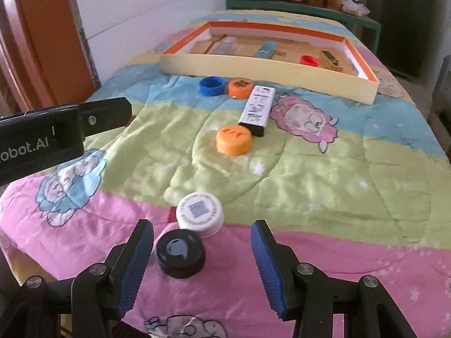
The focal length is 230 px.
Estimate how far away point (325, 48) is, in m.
0.364
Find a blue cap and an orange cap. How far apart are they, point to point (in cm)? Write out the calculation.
Blue cap: pixel (211, 86), depth ~ 27.2 cm
Orange cap: pixel (233, 139), depth ~ 18.6 cm
Offset in the image plane ~ 7.9 cm
Depth offset = 27.2 - 18.6 = 8.6 cm
Straight-line distance = sqrt(offset in the image plane**2 + depth offset**2) = sqrt(7.9**2 + 8.6**2) = 11.7 cm
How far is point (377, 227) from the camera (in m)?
0.127
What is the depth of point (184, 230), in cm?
13.5
